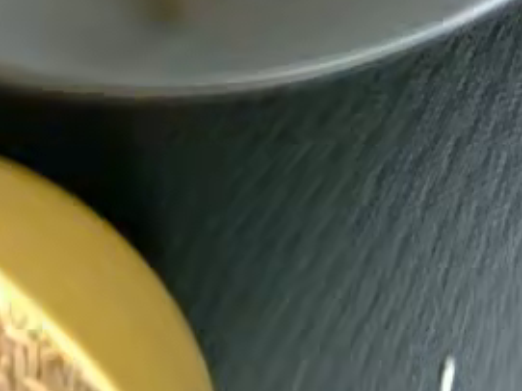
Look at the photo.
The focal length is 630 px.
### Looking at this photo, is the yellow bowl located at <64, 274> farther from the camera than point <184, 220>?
No

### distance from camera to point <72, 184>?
11.6cm

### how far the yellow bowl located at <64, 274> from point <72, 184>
3.4cm

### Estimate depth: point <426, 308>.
11.9cm

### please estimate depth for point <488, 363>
12.2cm

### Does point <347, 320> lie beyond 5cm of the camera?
Yes

